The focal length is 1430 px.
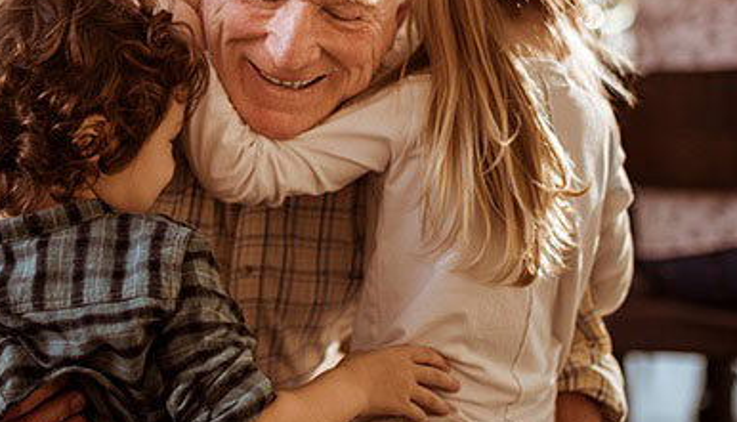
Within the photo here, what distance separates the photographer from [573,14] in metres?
1.38

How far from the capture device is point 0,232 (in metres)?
1.19

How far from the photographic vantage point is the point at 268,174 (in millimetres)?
1299

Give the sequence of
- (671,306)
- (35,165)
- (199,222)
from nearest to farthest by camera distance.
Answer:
1. (35,165)
2. (199,222)
3. (671,306)

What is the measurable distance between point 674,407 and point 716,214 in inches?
51.8

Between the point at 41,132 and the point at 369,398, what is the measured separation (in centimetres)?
36

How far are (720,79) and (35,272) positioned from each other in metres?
1.41

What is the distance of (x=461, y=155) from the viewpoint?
1.28 m

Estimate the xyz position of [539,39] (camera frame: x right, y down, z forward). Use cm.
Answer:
(16, -16, 136)

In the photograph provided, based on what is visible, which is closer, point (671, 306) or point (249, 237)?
point (249, 237)

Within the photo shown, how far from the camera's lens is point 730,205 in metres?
2.52

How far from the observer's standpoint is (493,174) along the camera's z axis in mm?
1291

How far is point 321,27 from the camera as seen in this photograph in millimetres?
1295

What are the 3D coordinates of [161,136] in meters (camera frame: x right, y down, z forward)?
(-0.18, -0.07, 1.24)

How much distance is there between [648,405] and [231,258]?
8.18 ft

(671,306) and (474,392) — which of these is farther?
(671,306)

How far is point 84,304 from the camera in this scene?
1163 millimetres

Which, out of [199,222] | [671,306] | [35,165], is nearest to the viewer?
[35,165]

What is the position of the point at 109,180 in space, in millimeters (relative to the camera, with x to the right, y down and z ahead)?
(-224, -26, 1222)

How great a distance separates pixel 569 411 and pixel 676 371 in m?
2.70

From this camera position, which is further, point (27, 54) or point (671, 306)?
point (671, 306)

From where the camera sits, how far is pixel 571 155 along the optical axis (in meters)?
1.37

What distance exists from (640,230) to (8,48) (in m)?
1.64
